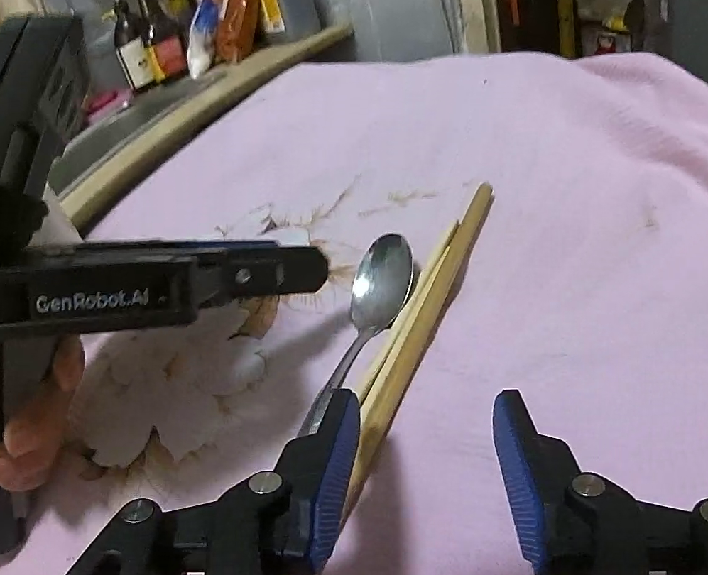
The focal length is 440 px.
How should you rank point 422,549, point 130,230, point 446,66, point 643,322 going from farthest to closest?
point 446,66 → point 130,230 → point 643,322 → point 422,549

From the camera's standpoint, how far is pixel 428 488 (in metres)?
0.128

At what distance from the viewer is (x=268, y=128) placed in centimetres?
37.4

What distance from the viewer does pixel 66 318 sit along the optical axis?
98 millimetres

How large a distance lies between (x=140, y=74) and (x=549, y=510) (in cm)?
100.0

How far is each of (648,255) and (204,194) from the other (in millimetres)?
298

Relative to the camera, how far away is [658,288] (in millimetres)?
146

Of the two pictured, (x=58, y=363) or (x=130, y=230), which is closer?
(x=58, y=363)

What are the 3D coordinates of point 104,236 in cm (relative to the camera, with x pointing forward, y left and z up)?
(33.5, 22.0, 4.3)

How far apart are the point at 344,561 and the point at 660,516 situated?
94mm

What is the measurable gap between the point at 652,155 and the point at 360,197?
0.576 ft

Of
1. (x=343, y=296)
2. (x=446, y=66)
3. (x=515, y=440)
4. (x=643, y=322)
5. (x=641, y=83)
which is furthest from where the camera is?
(x=446, y=66)

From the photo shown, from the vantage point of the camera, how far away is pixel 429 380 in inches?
6.18

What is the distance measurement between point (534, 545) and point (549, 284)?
0.409ft

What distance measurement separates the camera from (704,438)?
0.100m

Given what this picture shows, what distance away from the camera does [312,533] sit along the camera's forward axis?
69mm

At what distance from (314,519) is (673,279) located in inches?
6.47

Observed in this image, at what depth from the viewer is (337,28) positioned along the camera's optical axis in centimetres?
70.0

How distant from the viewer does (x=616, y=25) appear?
4.148 ft

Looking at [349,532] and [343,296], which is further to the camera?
[343,296]

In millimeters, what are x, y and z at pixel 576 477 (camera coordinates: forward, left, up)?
(73, -43, -38)

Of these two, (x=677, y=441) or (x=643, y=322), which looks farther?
(x=643, y=322)

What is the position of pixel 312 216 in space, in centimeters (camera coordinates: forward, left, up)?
(25.3, 2.5, 4.1)
